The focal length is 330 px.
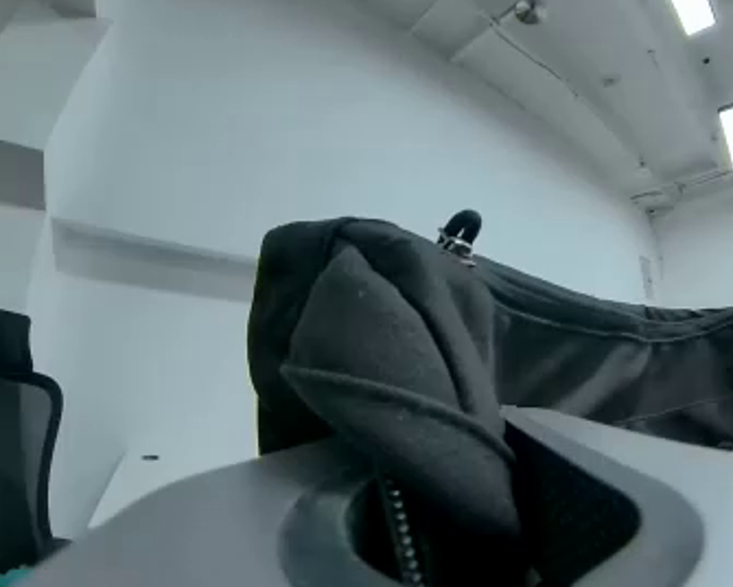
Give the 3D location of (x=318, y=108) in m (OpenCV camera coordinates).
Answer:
(-0.254, -0.817, 1.394)

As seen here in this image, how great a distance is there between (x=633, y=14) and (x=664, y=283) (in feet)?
11.284

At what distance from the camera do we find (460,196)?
172.4cm

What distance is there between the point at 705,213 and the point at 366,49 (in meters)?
4.426

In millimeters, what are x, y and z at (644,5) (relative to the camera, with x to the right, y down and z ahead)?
(1641, -1868, 1119)

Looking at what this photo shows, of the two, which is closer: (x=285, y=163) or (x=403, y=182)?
(x=285, y=163)

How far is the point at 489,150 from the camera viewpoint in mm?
1892

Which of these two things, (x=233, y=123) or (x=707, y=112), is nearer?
(x=233, y=123)

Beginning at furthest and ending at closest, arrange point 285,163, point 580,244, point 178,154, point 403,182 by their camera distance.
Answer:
point 580,244
point 403,182
point 285,163
point 178,154

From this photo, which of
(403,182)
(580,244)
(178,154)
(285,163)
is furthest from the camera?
(580,244)

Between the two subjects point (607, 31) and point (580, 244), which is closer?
point (607, 31)

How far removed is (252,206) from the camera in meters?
1.244

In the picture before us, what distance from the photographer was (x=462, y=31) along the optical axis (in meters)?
1.583

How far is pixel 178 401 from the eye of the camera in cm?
117.0

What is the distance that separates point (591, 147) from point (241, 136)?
286.5cm

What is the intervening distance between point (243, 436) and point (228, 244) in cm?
70.0

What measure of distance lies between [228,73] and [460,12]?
51.47 inches

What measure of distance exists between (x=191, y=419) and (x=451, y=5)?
230.7 centimetres

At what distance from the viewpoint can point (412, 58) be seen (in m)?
1.685

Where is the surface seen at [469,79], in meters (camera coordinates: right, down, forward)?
(0.627, -1.460, 1.890)

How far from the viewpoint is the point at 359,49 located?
1523 mm

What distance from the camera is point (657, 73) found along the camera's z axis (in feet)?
5.108

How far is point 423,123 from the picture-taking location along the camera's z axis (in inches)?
65.48
